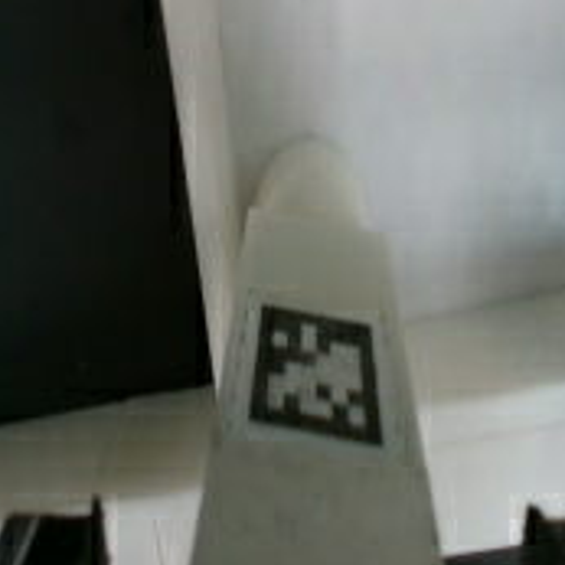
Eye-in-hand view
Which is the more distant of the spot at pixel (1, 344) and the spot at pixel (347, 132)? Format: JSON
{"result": "spot at pixel (1, 344)"}
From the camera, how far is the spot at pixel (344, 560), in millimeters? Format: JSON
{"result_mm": 68}
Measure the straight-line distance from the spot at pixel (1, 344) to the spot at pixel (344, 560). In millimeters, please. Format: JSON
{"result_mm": 137}
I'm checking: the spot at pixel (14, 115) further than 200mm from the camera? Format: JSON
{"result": false}
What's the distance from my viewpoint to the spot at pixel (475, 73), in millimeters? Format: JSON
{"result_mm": 135}
